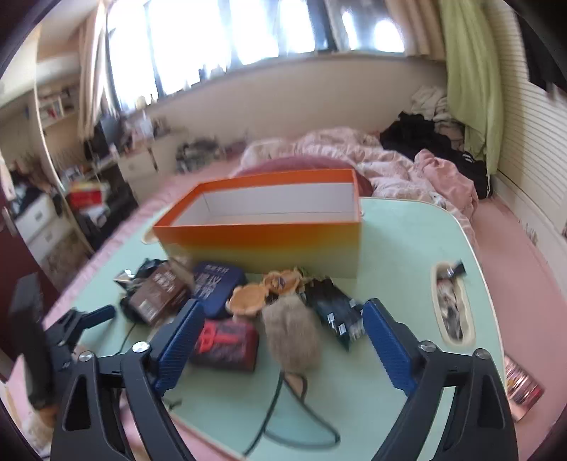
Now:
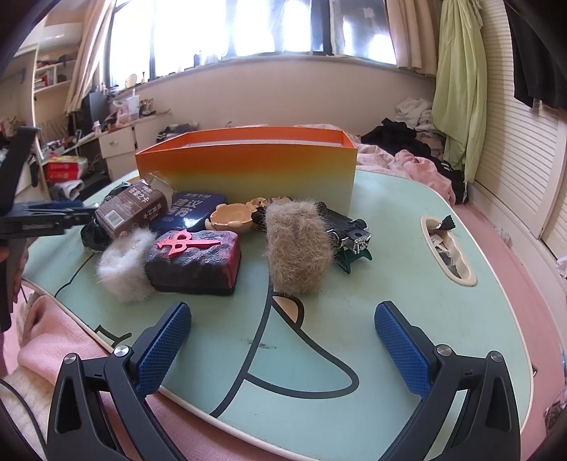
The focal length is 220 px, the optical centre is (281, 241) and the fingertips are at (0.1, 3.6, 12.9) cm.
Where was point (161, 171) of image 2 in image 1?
[180, 243]
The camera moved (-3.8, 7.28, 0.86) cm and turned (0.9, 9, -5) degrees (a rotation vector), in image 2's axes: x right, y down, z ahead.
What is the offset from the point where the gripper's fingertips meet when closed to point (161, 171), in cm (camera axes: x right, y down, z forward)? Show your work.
Same point in image 1: (180, 243)
Lens distortion: too large to triangulate
Depth by eye ~ 20.1 cm
Right of the camera ~ -12.8 cm
Down from the camera ~ -7.5 cm
Offset = (right, down, depth) - fingertips = (-12.8, -7.5, 20.1) - (0.1, 3.6, 12.9) = (-12.9, -11.1, 7.2) cm
Between the fingers? no
